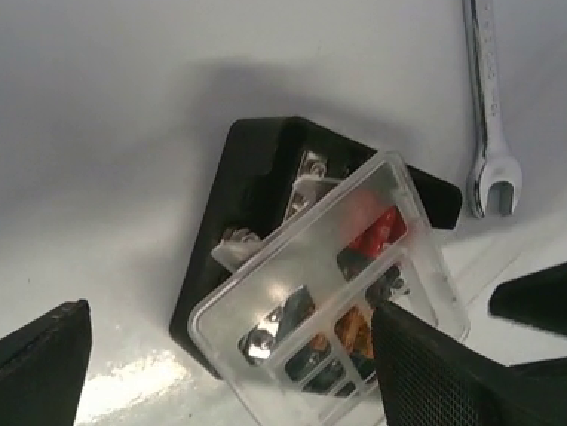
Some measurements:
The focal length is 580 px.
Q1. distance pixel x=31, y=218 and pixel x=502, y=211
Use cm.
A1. ~21.8 centimetres

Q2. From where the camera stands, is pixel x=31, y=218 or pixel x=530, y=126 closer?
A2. That would be pixel x=31, y=218.

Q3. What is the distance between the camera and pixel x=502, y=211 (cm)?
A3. Roughly 29.1 centimetres.

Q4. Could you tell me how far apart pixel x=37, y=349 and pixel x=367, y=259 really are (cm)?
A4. Close to 12.0 centimetres.

